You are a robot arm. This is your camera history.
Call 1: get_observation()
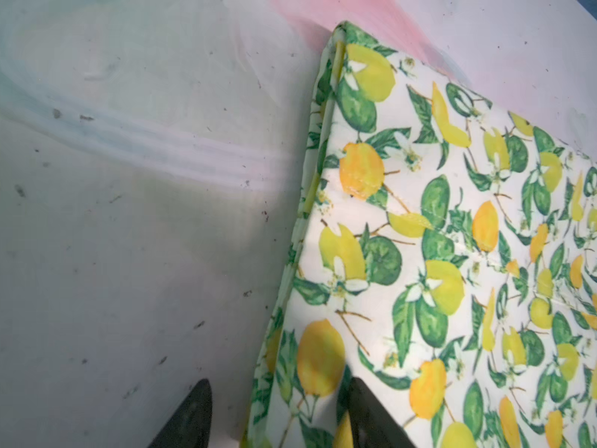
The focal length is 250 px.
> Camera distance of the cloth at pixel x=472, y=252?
13.9 centimeters.
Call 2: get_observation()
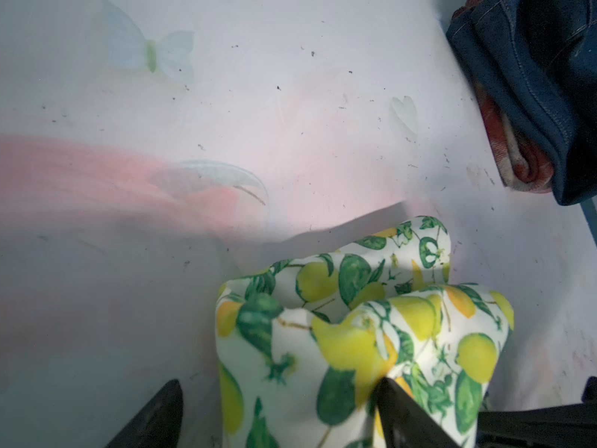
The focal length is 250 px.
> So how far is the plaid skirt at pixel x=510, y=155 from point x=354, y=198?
23.8 centimeters.
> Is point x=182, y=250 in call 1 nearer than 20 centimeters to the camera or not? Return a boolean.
True
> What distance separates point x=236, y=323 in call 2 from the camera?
7.8 centimeters.
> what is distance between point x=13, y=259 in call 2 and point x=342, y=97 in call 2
19.5 centimeters.
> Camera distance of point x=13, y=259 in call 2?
7.6 centimeters.
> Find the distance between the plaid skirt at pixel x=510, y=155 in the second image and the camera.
30.0 centimeters.
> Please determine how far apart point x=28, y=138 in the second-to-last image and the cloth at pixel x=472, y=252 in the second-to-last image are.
19.8 centimeters.
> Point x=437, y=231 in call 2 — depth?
15.8 centimeters.
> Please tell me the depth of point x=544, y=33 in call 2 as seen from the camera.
28.8 centimeters.
